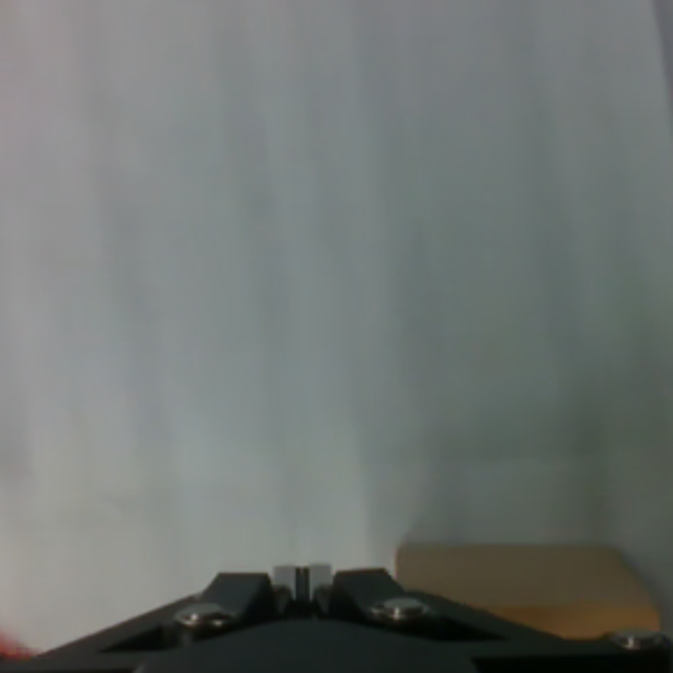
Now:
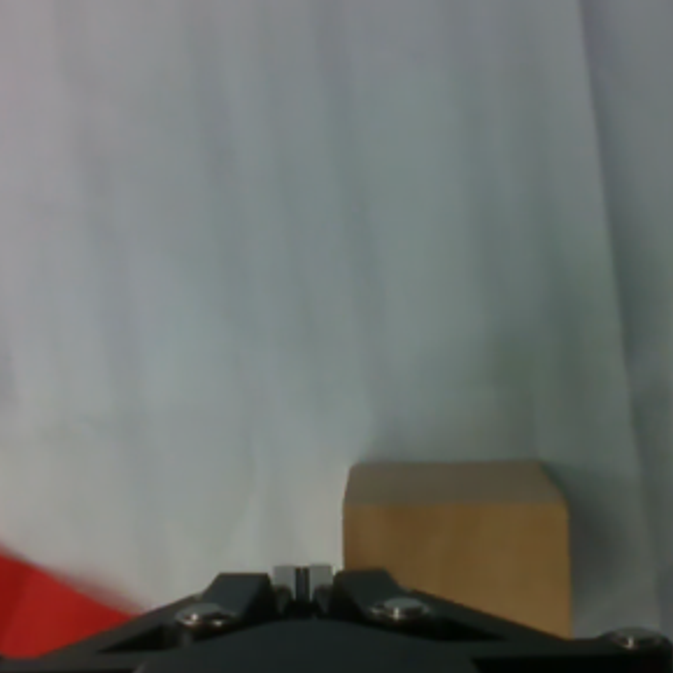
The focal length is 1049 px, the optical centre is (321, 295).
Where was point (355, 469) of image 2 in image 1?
[402, 550]
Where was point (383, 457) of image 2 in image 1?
[434, 540]
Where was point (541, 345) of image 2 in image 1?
[620, 414]
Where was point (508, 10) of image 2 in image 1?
[579, 38]
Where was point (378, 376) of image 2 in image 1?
[436, 448]
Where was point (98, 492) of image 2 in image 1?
[123, 580]
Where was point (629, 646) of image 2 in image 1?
on the gripper
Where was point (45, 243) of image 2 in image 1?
[63, 302]
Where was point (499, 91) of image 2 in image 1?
[569, 129]
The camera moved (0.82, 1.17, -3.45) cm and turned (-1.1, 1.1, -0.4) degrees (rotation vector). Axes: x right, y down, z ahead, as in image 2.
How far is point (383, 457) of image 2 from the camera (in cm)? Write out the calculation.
Match in image 1: (434, 540)
Lens distortion: small
Corrected for the turn = (434, 540) rotated by (1.1, -1.1, 0.4) degrees = (412, 519)
Parallax in y = 519 - 457 = 62 px
Pixels from centre = 519 - 295 = 224 px
Depth = (focal length * move down - pixels from centre * move ahead) / parallax = (1049 * 1.17 - 224 * (-3.45)) / 62 = (1227.33 - (-772.8)) / 62 = 2000.13 / 62 = 32.3 cm
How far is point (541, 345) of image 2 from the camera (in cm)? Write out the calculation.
Match in image 1: (620, 414)
Lens distortion: small
Corrected for the turn = (620, 414) rotated by (1.1, -1.1, 0.4) degrees = (597, 395)
Parallax in x = 597 - 541 = 56 px
Pixels from centre = 597 - 321 = 276 px
Depth = (focal length * move right - pixels from centre * move ahead) / parallax = (1049 * 0.82 - 276 * (-3.45)) / 56 = (860.18 - (-952.2)) / 56 = 1812.38 / 56 = 32.4 cm
